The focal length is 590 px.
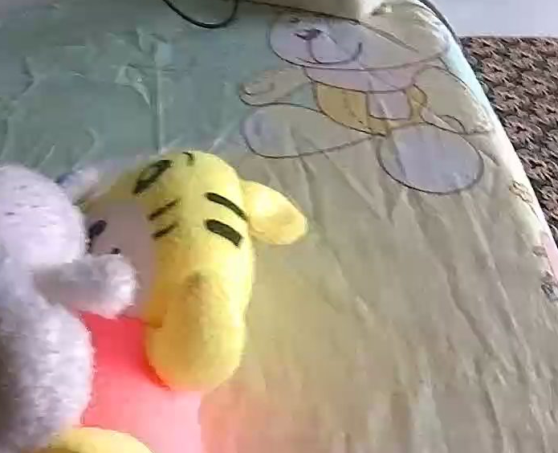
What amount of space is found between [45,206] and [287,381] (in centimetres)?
13.7

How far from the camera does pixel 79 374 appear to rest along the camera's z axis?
16.0 cm

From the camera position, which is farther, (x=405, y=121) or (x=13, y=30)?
(x=13, y=30)

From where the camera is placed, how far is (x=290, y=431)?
24.4cm

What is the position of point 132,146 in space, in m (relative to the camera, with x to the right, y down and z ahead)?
(-0.094, -0.054, 0.380)

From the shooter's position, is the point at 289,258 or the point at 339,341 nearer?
the point at 339,341

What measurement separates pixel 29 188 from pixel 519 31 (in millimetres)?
644

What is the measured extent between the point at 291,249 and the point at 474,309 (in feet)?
0.324

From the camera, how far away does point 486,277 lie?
0.290 meters

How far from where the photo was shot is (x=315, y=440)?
0.240m

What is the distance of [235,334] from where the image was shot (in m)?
0.212

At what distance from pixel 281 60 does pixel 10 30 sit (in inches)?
11.47

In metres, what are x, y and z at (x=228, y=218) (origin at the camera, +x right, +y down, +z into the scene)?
(-0.019, -0.003, 0.225)

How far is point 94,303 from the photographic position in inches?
6.60

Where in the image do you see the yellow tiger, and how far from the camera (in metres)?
(195,295), 0.204 metres

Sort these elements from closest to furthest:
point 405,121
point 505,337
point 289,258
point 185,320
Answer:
point 185,320 < point 505,337 < point 289,258 < point 405,121

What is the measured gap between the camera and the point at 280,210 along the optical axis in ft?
0.829

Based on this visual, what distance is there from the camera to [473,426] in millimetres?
238
